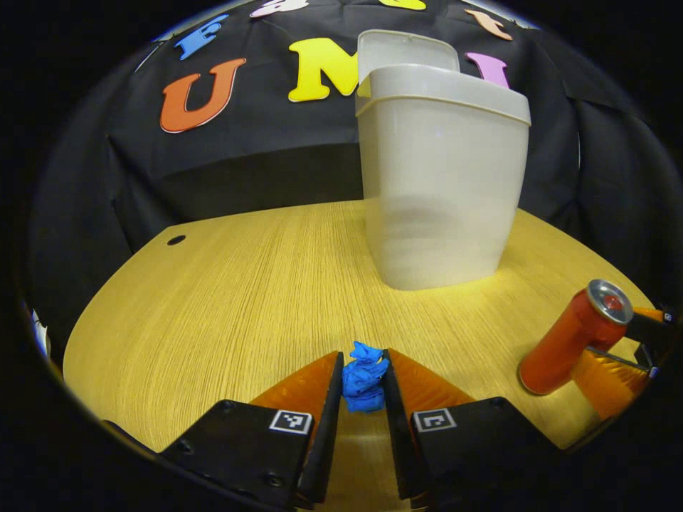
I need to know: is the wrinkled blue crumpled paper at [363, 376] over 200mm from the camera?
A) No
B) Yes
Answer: A) No
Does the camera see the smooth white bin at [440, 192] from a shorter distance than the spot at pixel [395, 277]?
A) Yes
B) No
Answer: A) Yes
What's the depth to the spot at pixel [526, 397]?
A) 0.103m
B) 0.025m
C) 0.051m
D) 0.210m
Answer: A) 0.103m
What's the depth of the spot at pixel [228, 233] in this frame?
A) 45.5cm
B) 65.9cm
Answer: A) 45.5cm
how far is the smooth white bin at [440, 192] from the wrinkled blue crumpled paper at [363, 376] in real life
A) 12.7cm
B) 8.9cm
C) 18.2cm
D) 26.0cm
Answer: C) 18.2cm
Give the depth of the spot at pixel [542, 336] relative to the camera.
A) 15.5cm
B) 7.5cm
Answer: A) 15.5cm
